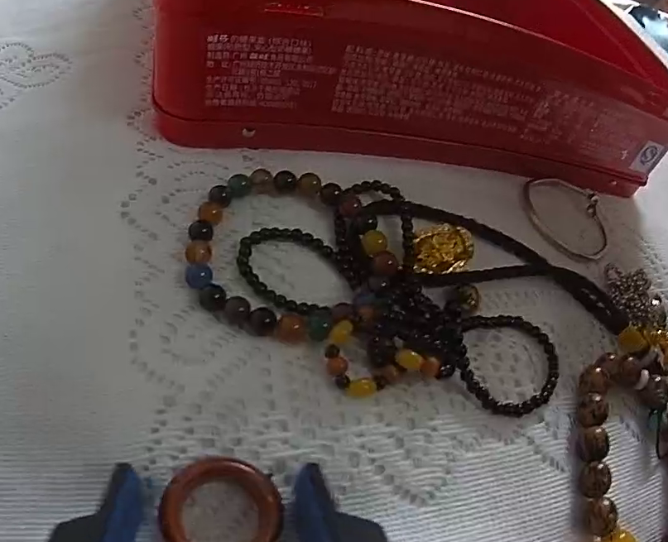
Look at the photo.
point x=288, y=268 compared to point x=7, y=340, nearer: point x=7, y=340
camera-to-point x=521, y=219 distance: 201 mm
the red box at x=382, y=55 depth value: 161 mm
